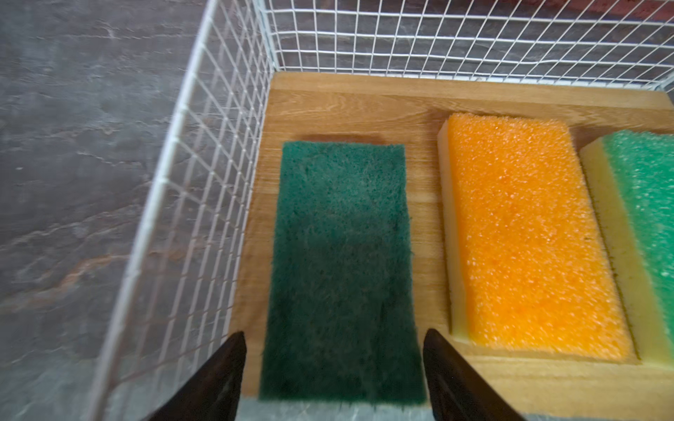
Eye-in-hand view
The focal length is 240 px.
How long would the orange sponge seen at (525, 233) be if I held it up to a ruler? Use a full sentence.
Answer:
The estimated length of the orange sponge seen at (525, 233) is 116 mm.
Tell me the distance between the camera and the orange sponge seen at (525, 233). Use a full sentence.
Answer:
The scene depth at the orange sponge seen at (525, 233) is 118 mm.
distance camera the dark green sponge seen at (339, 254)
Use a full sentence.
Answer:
The camera is separated from the dark green sponge seen at (339, 254) by 117 mm.
